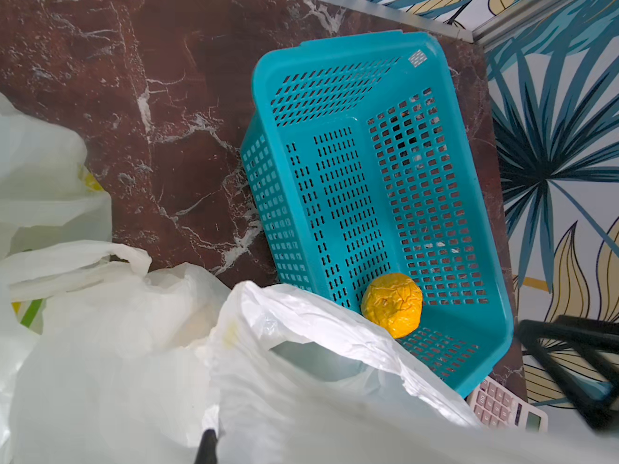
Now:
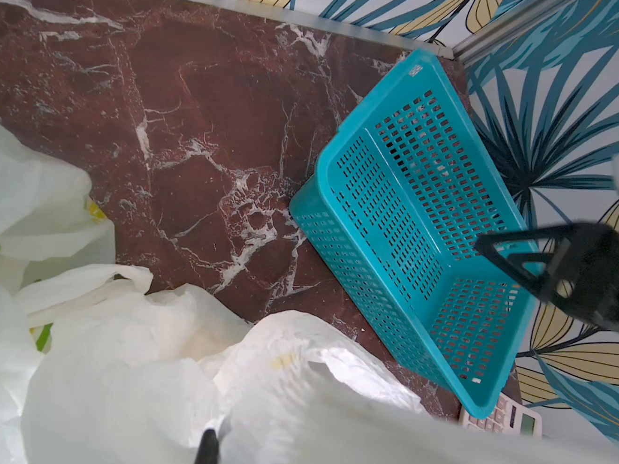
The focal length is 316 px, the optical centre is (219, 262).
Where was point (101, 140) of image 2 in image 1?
[100, 109]
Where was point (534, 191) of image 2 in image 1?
[552, 183]
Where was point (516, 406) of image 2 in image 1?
[522, 404]
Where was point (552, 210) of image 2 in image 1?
[570, 205]
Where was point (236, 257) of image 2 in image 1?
[238, 239]
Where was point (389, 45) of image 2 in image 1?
[406, 24]
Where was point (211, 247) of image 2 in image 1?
[213, 228]
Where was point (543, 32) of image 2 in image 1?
[570, 14]
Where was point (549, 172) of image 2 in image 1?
[569, 164]
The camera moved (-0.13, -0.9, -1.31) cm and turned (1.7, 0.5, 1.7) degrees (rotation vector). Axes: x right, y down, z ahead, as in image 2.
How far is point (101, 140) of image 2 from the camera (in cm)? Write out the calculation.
Same point in image 1: (100, 109)
Lens distortion: small, but non-square pixels can throw off triangulation
Estimated depth ≈ 31.8 cm
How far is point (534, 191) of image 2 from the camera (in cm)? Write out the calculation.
Same point in image 1: (552, 183)
Lens distortion: small
With the camera's turn undone = (552, 183) rotated by (-1.7, -0.5, -1.7) degrees = (542, 184)
Disparity in x = 542 - 534 = 8 px, too small to triangulate
Estimated depth ≈ 57.5 cm
